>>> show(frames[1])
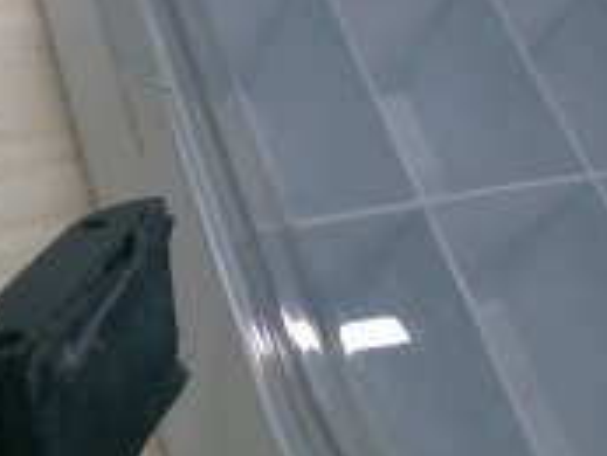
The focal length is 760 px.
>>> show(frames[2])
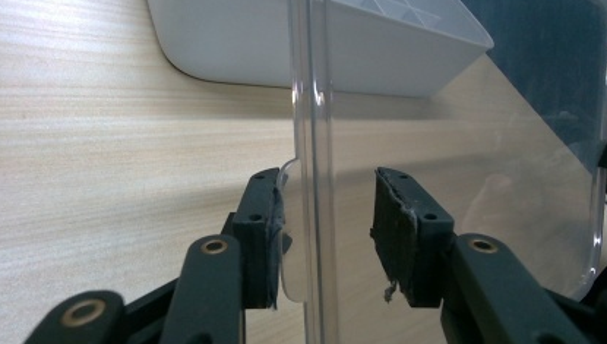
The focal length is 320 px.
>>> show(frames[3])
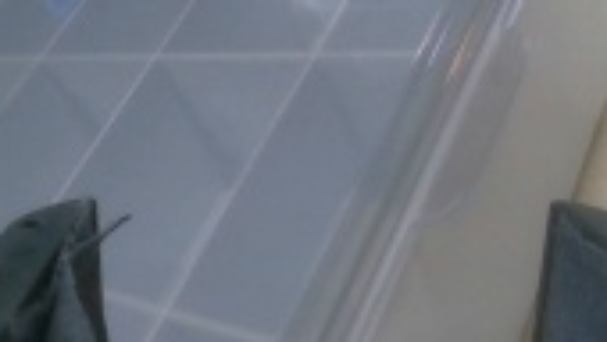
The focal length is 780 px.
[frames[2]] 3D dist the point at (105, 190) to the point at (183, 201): 3.4 centimetres
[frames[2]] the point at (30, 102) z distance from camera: 15.1 centimetres
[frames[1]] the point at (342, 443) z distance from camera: 11.7 centimetres
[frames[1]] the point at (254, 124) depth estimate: 13.7 centimetres
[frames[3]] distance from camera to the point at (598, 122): 22.6 centimetres
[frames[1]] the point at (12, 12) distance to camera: 23.0 centimetres
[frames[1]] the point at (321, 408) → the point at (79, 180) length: 12.0 centimetres
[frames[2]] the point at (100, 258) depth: 13.0 centimetres
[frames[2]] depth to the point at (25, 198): 12.9 centimetres
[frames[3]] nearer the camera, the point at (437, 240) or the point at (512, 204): the point at (437, 240)
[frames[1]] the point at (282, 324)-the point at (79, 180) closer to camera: the point at (282, 324)
